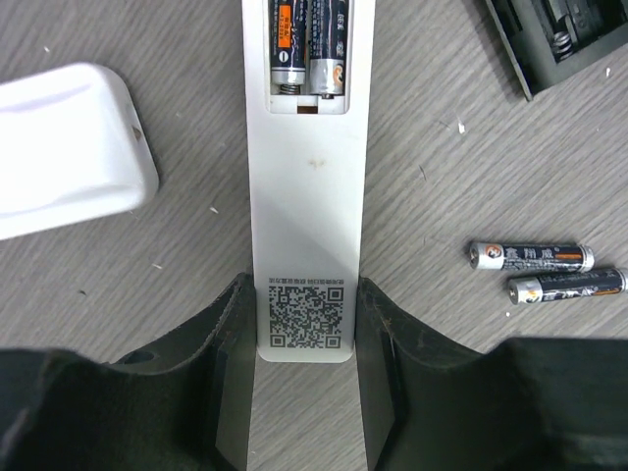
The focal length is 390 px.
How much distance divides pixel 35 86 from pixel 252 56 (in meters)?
0.072

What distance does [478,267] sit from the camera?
14.2cm

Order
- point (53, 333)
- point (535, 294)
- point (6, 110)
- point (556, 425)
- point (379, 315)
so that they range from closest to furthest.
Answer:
point (556, 425) < point (379, 315) < point (6, 110) < point (535, 294) < point (53, 333)

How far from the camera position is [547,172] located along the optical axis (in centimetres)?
13.8

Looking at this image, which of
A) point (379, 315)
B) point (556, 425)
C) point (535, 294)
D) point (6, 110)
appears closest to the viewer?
point (556, 425)

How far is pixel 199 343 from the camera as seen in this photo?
8.2cm

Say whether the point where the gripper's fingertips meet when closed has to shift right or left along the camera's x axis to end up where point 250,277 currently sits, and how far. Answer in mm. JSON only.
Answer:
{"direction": "left", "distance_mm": 20}

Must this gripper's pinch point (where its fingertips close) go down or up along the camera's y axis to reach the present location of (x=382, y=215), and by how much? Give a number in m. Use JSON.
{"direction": "up", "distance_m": 0.027}

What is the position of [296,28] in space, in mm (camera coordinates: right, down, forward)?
(-5, -57, 105)

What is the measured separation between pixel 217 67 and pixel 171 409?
11.4 cm

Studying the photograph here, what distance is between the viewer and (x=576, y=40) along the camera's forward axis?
0.385 ft

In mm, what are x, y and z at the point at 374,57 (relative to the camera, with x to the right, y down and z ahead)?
(20, -60, 128)

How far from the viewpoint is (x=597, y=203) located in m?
0.140

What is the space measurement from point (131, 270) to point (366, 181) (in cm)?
10.1

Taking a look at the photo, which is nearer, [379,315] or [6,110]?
[379,315]

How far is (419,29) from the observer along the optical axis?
0.125m

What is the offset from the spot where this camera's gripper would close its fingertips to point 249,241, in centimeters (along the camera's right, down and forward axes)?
(-2.2, -1.7, 0.1)

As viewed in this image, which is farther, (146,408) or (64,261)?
(64,261)

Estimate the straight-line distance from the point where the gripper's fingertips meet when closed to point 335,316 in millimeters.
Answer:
20

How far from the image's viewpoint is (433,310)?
0.157m

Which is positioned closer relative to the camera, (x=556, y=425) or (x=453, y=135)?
(x=556, y=425)

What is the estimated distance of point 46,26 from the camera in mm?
129

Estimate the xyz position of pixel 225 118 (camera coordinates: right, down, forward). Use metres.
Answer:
(-0.032, -0.042, 0.136)

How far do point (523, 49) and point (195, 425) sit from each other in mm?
135

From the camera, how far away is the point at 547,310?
6.10 inches

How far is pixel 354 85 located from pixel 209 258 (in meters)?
0.087

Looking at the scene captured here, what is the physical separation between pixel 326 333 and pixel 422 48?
0.102 meters
